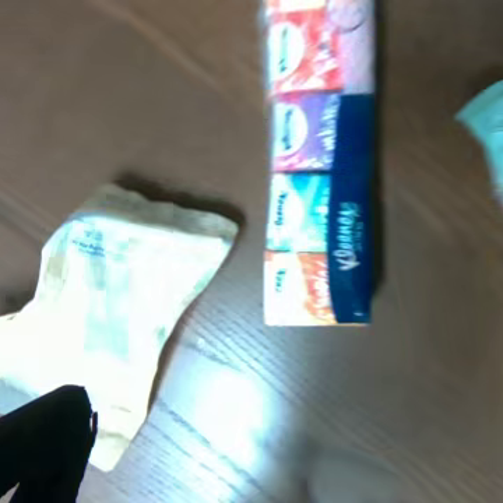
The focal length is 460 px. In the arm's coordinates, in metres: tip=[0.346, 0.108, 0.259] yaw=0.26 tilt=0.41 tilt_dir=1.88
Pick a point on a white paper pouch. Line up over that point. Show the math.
White paper pouch: pixel (134, 253)
Going straight down, the gripper lands at: (315, 288)
Error right in the image ≈ -0.130 m
Error up in the image ≈ 0.022 m
Image right, in the arm's axes = (cos(yaw), sin(yaw)) = (cos(0.26), sin(0.26)) = (0.966, 0.257)
Image up, in the arm's axes = (-sin(yaw), cos(yaw)) = (-0.257, 0.966)
Move = error right × image right + error up × image up = -0.130 × (0.966, 0.257) + 0.022 × (-0.257, 0.966) = (-0.131, -0.012) m
Target = tip + move = (0.346, 0.108) + (-0.131, -0.012) = (0.215, 0.096) m
Length of the move = √((-0.131)² + (-0.012)²) = 0.132 m
Lined up already (within 0.02 m)? 0.132 ≥ 0.02, so no
